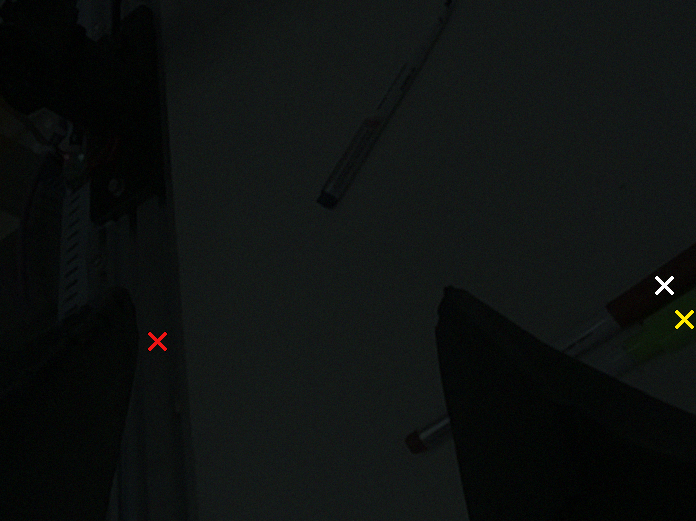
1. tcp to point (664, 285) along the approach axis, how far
6.5 centimeters
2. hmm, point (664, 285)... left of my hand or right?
right
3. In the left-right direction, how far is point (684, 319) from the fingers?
right 14.0 centimeters
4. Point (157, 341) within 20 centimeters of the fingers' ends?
no
